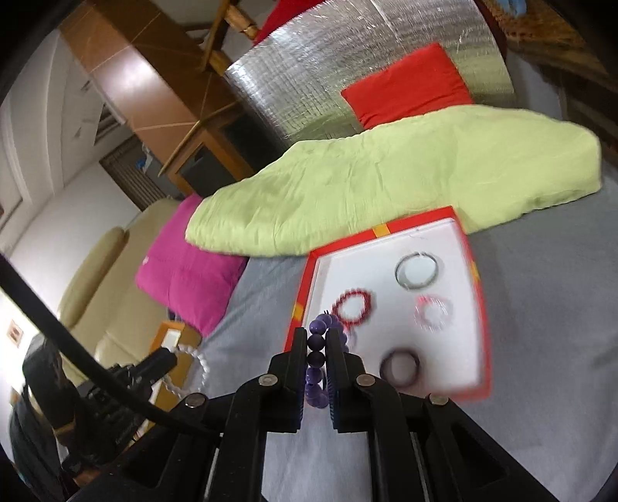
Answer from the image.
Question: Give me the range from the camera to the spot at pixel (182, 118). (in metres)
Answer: 0.691

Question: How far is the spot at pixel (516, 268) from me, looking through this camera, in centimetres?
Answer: 21.6

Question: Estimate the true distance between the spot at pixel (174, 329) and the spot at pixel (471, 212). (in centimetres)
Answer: 75.2

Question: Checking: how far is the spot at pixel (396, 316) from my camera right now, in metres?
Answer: 0.284

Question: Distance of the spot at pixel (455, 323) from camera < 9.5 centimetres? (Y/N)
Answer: N

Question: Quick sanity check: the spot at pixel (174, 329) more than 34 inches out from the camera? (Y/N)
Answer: N

